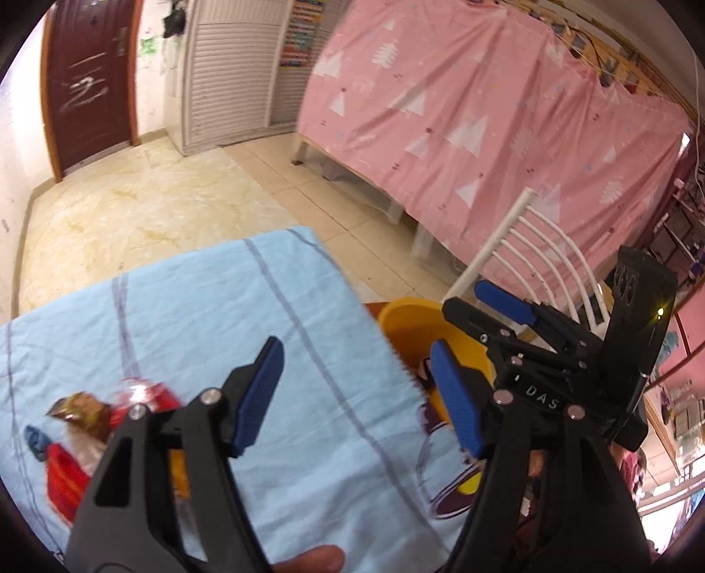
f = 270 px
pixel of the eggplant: no eggplant in this image
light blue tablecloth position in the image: <198, 318>
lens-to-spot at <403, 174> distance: 1.330 m
